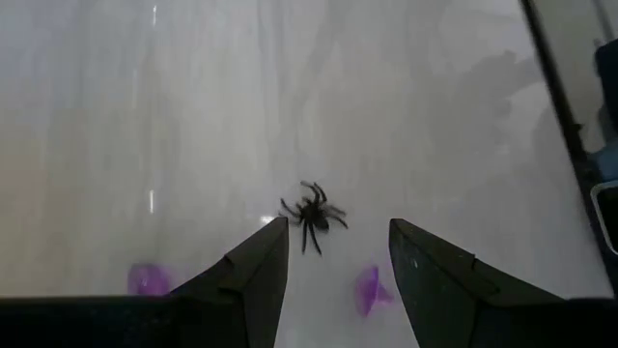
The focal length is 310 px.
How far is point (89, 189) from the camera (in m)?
0.13
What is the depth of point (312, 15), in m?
0.18
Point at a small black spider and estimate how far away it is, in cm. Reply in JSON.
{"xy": [312, 214], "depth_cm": 15.4}
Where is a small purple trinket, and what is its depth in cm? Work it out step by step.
Pixel: (149, 279)
Edges: (127, 279), (168, 279)
Span in pixels = 168 - 127 = 41 px
True span ≈ 1.6 cm
Distance from the camera = focal length * true span / span in pixels = 310 * 1.6 / 41 = 12.1 cm
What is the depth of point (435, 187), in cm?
17.5
